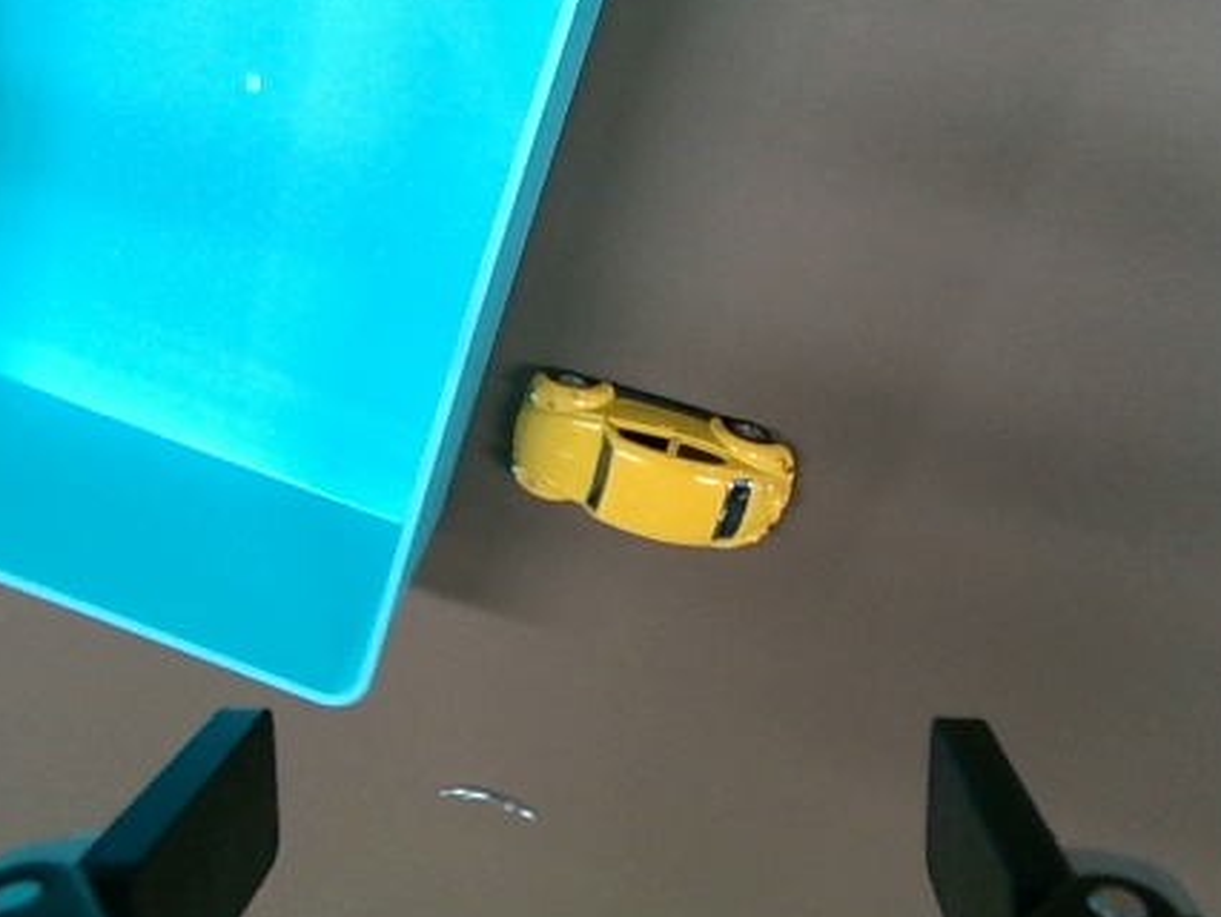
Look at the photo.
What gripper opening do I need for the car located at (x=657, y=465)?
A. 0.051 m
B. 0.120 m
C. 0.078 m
A.
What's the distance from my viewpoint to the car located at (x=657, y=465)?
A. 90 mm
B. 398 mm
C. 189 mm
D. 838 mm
B.
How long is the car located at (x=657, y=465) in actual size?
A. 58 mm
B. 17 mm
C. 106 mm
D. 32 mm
C.
